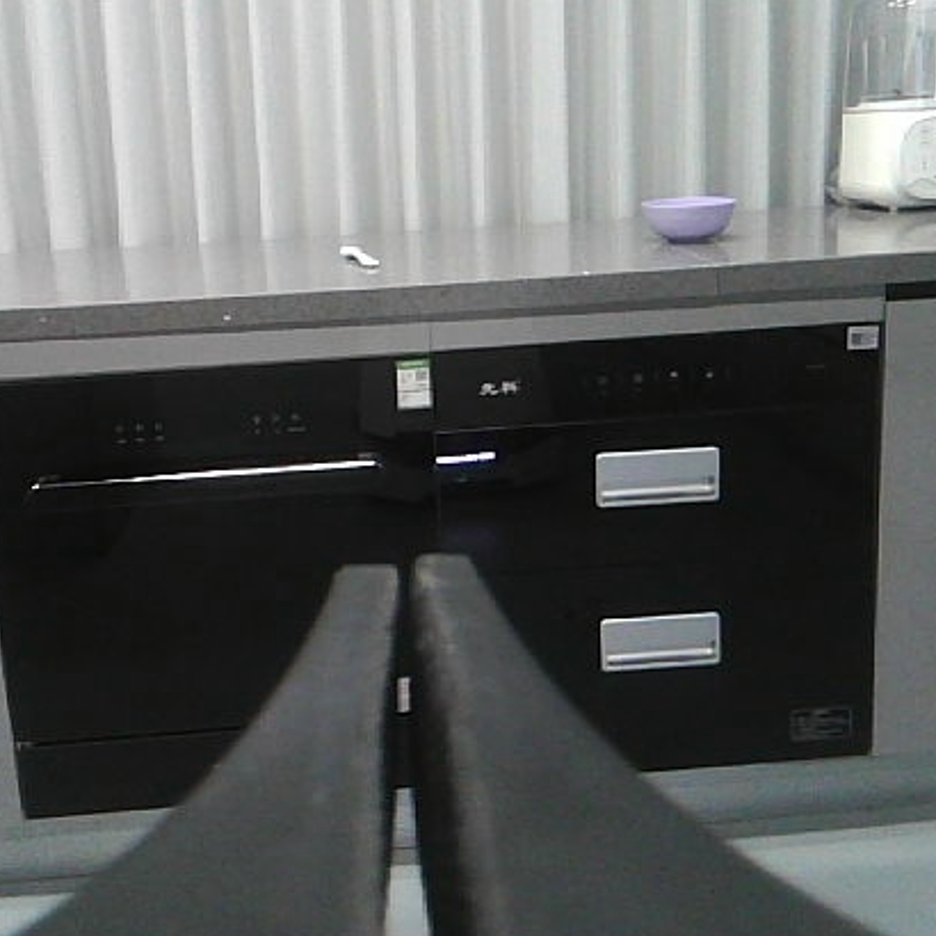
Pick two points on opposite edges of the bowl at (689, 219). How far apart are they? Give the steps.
Actual span ≈ 11.3 cm
Edges: (647, 219), (729, 219)
Span in pixels = 729 − 647 = 82 px
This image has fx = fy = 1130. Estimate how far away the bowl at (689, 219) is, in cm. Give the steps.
Distance = focal length × actual span / span in pixels = 1130 × 11.3 / 82 = 155.7 cm
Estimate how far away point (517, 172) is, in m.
2.054
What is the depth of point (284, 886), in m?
0.064
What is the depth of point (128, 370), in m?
1.420
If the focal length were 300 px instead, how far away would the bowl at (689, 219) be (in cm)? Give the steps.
Distance = focal length × actual span / span in pixels = 300 × 11.3 / 82 = 41.3 cm
